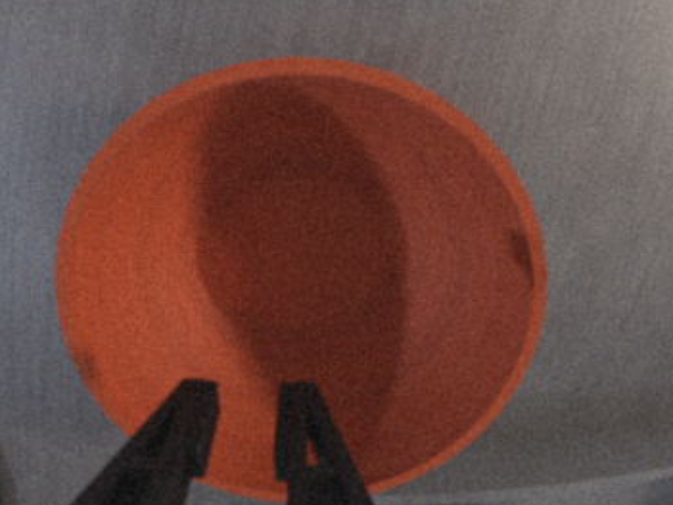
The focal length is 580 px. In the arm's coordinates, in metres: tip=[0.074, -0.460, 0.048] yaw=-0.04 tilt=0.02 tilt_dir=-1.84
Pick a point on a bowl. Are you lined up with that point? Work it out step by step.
Bowl: pixel (303, 265)
Where the gripper would land: (271, 267)
Offset right in the picture ≈ 0.008 m
Offset up in the picture ≈ 0.000 m
Picture right, in the arm's axes = (cos(yaw), sin(yaw)) = (cos(-0.04), sin(-0.04)) = (0.999, -0.040)
Picture up, in the arm's axes = (-sin(yaw), cos(yaw)) = (0.040, 0.999)
Move = offset right × picture right + offset up × picture up = 0.008 × (0.999, -0.040) + 0.000 × (0.040, 0.999) = (0.008, 0.000) m
Goal = tip + move = (0.074, -0.460) + (0.008, 0.000) = (0.082, -0.460) m
Length of the move = √(0.008² + 0.000²) = 0.008 m
Lined up (within 0.02 m)? 0.008 < 0.02, so yes
